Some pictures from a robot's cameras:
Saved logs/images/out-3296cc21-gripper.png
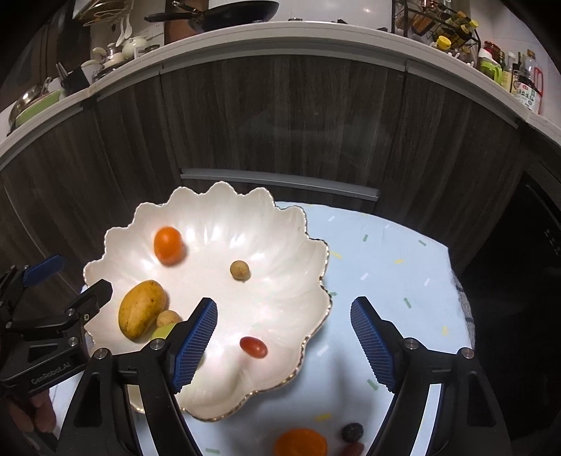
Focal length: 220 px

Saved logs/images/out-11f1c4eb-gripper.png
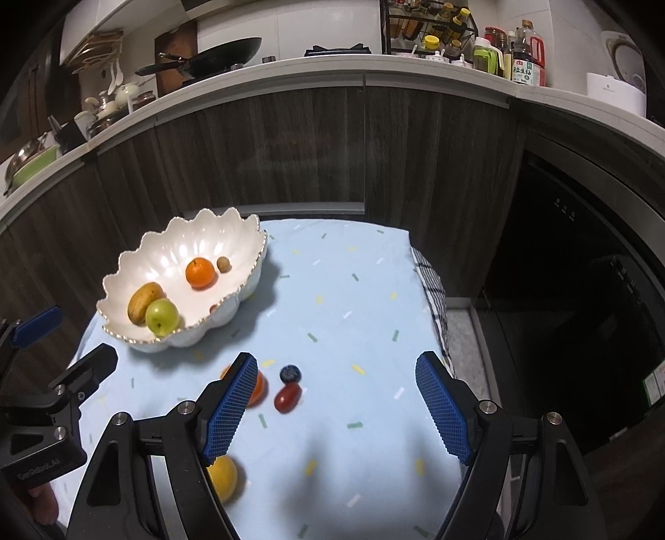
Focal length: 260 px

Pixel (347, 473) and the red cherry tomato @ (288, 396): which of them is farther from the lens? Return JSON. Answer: {"estimate": "red cherry tomato @ (288, 396)"}
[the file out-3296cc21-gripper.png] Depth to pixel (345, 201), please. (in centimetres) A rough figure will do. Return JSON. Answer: {"estimate_cm": 55}
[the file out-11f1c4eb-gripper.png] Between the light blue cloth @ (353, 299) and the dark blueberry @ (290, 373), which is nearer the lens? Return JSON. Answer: {"estimate": "dark blueberry"}
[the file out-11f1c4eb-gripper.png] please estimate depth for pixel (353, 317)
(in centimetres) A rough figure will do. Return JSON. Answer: {"estimate_cm": 31}
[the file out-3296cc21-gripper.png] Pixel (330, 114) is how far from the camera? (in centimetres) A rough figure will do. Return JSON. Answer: {"estimate_cm": 41}
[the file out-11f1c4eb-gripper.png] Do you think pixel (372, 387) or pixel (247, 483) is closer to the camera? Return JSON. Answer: {"estimate": "pixel (247, 483)"}
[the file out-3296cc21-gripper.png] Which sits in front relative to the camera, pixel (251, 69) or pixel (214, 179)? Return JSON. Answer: {"estimate": "pixel (251, 69)"}
